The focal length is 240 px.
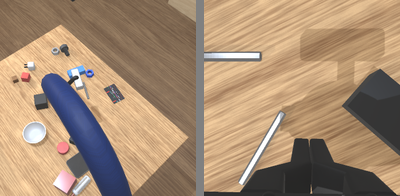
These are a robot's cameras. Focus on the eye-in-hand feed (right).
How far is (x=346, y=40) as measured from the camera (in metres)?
0.229

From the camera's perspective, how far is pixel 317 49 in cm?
23.0

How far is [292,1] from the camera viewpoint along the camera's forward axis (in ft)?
0.764

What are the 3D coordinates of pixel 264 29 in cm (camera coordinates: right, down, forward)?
(-3.6, -6.6, 23.3)

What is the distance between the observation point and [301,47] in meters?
0.231

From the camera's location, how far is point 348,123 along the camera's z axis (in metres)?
0.227

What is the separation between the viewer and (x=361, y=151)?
225 mm

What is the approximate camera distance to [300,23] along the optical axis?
0.232 m

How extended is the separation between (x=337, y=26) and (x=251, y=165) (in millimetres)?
152

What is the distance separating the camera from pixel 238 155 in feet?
0.755

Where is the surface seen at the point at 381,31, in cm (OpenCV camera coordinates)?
(7.4, -6.2, 22.8)

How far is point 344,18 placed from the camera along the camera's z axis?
0.230m

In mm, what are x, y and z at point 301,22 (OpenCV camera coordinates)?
(-1, -72, 232)
